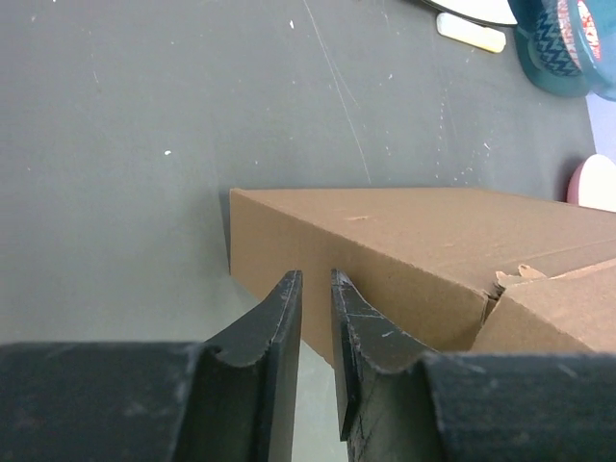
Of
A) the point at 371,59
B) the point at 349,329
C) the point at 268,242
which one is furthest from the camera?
the point at 371,59

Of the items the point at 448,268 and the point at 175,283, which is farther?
the point at 175,283

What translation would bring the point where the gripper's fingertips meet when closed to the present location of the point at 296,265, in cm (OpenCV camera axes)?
(-0.9, -0.3, 3.1)

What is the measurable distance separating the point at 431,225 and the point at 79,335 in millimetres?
198

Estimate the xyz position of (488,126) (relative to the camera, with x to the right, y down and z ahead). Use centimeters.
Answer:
(21.4, -12.8, 45.7)

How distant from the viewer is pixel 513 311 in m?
0.10

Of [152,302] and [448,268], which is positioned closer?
[448,268]

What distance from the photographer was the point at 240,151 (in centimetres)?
27.3

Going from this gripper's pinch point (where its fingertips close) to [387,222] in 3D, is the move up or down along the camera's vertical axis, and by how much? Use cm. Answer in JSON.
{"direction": "up", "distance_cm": 2.3}

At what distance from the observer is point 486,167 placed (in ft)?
1.45

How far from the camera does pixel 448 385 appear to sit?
32 mm

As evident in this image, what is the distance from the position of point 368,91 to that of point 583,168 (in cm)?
38.1

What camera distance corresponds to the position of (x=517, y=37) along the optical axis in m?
0.52

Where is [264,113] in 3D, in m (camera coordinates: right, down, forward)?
(-0.037, -0.091, 0.288)

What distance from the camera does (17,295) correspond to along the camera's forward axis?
0.19 metres

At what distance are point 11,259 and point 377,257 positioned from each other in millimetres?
190

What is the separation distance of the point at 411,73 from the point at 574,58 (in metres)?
0.24

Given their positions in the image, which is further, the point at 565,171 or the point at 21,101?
the point at 565,171

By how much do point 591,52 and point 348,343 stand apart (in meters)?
0.55

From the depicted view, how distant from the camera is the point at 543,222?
0.22 metres

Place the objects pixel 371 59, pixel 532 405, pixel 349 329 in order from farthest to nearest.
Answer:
pixel 371 59 → pixel 349 329 → pixel 532 405

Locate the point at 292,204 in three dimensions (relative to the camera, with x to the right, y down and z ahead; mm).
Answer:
(-11, -15, 202)

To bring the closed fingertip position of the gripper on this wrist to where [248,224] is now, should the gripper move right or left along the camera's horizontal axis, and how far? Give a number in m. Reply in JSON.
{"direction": "left", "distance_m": 0.038}

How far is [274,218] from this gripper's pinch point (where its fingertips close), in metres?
0.06

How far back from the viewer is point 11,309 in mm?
191

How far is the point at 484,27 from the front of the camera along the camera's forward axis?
1.500 feet

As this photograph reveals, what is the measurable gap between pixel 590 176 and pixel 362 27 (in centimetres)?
43.1
